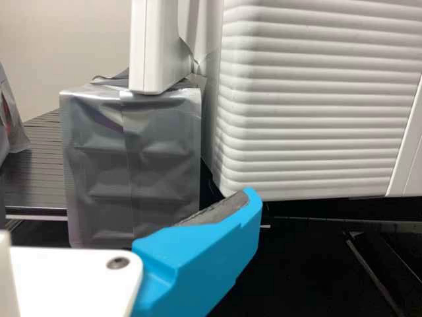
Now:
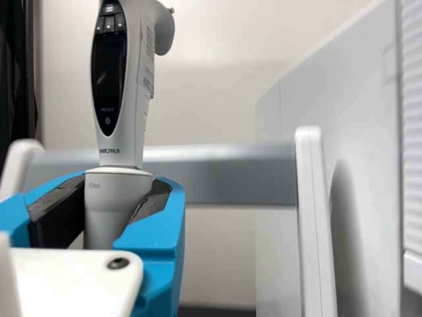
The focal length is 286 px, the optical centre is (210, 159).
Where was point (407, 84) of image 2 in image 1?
out of view
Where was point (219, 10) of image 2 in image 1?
out of view
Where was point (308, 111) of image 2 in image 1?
out of view
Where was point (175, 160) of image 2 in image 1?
out of view
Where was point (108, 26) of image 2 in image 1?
out of view
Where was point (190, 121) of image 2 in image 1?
out of view
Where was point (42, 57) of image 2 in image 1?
out of view
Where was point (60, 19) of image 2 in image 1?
out of view
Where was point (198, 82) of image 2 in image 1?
out of view
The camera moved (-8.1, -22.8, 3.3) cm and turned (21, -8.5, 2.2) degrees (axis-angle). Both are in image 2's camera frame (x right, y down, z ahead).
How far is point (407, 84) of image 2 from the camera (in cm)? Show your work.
Same point in image 1: out of view, so can't triangulate
Estimated depth ≈ 16.7 cm
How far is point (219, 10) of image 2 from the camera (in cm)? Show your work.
Same point in image 1: out of view, so can't triangulate
Estimated depth ≈ 92.8 cm
